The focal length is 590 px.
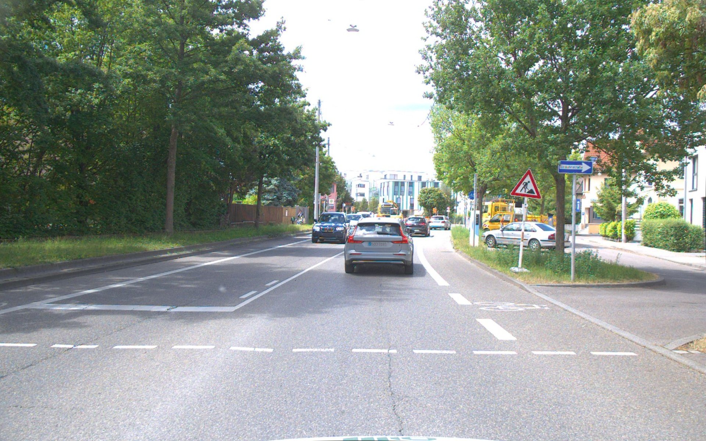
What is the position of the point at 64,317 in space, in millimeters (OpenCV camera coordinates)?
(-4345, 1415, 8772)

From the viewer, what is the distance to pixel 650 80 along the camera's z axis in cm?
1475

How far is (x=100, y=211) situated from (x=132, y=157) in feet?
9.27

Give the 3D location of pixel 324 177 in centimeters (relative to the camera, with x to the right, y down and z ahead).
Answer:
(-389, -418, 6651)

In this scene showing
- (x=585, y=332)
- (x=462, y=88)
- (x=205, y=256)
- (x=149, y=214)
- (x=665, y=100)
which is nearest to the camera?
(x=585, y=332)

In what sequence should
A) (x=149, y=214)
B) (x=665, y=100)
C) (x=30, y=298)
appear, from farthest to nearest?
(x=149, y=214)
(x=30, y=298)
(x=665, y=100)

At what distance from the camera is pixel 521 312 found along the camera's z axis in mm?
9692

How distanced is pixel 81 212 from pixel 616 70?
21110 millimetres

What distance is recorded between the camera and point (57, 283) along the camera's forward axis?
507 inches

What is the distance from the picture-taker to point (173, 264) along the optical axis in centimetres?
1778

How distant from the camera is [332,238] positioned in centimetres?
3263

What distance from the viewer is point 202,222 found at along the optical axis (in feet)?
117

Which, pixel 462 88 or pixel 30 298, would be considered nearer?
pixel 30 298

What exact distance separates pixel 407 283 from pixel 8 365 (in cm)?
900

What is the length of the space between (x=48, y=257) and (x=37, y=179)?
9.18 m

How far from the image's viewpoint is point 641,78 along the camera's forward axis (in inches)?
577

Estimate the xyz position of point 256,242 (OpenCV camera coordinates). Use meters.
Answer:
(-5.17, 1.24, 29.94)

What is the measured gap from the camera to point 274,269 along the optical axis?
56.2ft

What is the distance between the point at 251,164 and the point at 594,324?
2832 cm

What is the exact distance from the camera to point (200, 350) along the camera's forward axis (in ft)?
22.0

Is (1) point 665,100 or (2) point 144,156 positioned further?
(2) point 144,156

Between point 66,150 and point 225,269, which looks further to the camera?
point 66,150

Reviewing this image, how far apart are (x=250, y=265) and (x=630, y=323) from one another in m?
12.0
